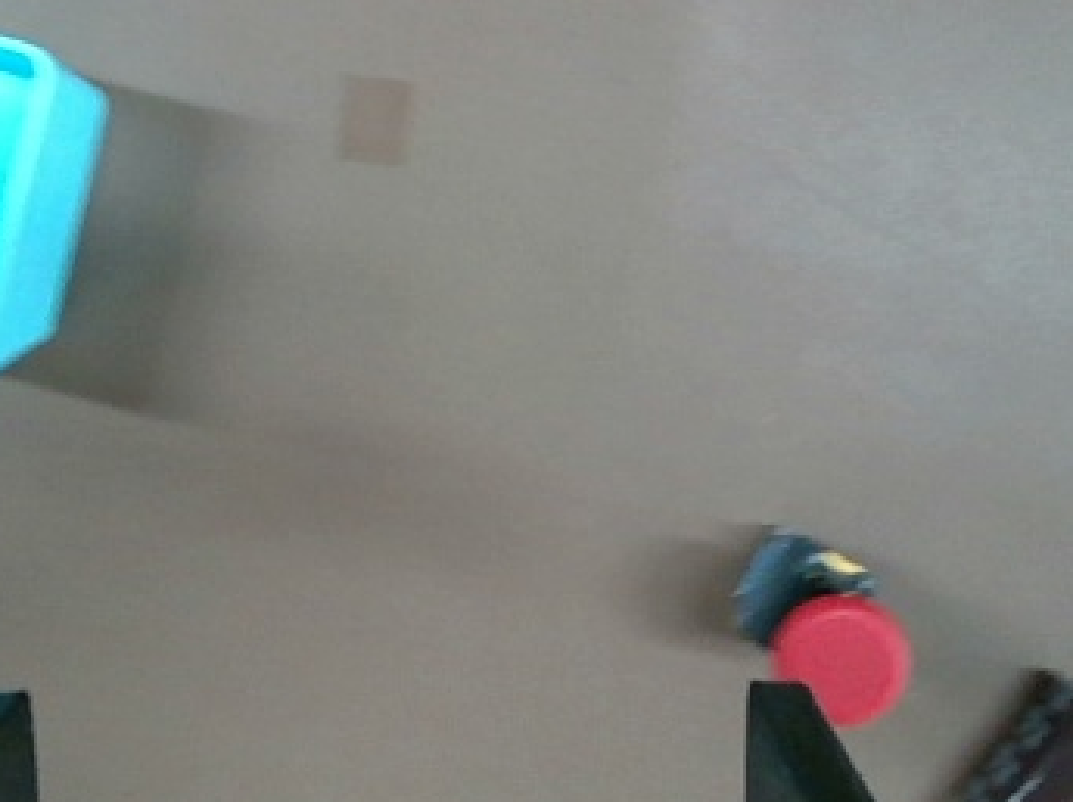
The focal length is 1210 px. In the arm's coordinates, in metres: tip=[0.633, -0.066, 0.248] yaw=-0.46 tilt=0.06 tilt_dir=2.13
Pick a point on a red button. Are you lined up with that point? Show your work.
Red button: pixel (841, 641)
Spot straight below the gripper: (480, 392)
Offset right in the picture ≈ 0.106 m
Offset up in the picture ≈ -0.061 m
Picture right, in the arm's axes = (cos(yaw), sin(yaw)) = (cos(-0.46), sin(-0.46)) = (0.896, -0.444)
Picture up, in the arm's axes = (-sin(yaw), cos(yaw)) = (0.444, 0.896)
Move = offset right * picture right + offset up * picture up = 0.106 * (0.896, -0.444) + (-0.061) * (0.444, 0.896) = (0.068, -0.102) m
Target = tip + move = (0.633, -0.066) + (0.068, -0.102) = (0.701, -0.168) m
Length of the move = sqrt(0.068^2 + (-0.102)^2) = 0.123 m
Lined up (within 0.02 m)? 0.123 >= 0.02, so no
